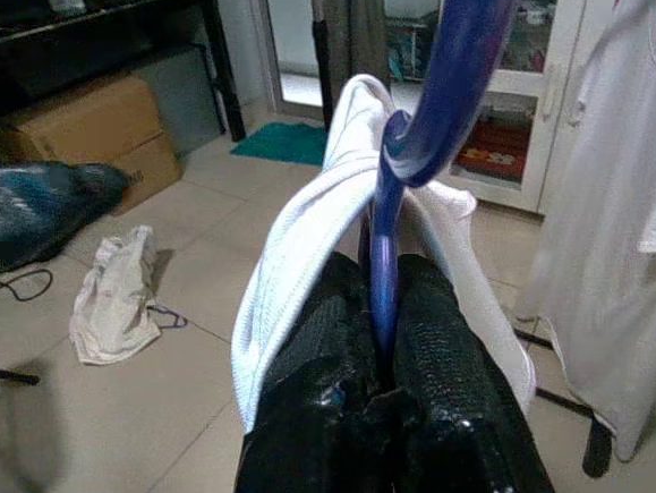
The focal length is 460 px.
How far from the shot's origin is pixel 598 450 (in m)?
0.861

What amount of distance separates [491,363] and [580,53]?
1258mm

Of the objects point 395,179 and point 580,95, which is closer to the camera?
point 395,179

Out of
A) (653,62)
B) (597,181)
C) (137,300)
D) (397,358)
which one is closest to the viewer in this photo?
(397,358)

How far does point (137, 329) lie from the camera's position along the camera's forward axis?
1.287m

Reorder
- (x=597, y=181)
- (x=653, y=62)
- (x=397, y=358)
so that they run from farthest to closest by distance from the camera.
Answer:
(x=597, y=181)
(x=653, y=62)
(x=397, y=358)

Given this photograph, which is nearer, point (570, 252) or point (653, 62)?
point (653, 62)

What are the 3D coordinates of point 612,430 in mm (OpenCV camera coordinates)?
(557, 359, 882)

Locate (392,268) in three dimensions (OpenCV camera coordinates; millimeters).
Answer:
(11, 4, 76)

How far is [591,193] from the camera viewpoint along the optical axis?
801 mm

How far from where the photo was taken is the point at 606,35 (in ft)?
2.241

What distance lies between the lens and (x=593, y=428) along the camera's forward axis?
897 millimetres

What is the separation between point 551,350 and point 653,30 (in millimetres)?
702

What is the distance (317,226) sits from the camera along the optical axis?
0.084 metres

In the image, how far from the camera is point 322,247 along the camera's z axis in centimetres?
8.0

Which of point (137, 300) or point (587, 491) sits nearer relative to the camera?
point (587, 491)

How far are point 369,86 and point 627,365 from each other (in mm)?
879

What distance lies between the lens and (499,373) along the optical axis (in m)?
0.063

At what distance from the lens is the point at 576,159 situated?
2.632 ft

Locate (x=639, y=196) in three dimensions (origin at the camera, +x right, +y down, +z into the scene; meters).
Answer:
(0.489, -0.078, 0.699)

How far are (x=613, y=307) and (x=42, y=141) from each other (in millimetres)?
1669

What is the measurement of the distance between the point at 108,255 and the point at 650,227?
1.428 m
